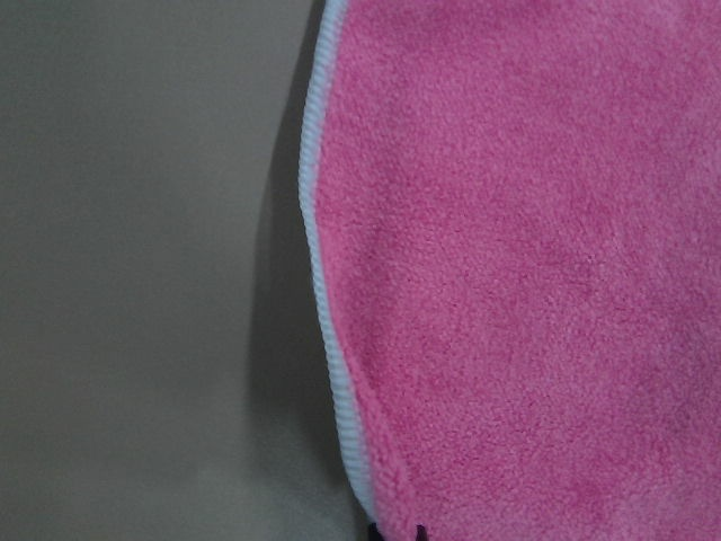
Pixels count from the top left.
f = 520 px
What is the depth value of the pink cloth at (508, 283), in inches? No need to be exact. ~7 in
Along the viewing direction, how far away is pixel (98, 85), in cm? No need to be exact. ~15 cm
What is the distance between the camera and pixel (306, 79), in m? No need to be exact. ~0.16 m
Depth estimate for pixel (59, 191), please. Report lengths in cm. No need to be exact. ~15 cm
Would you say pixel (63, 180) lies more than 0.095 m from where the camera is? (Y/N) Y
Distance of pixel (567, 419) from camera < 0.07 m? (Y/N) N
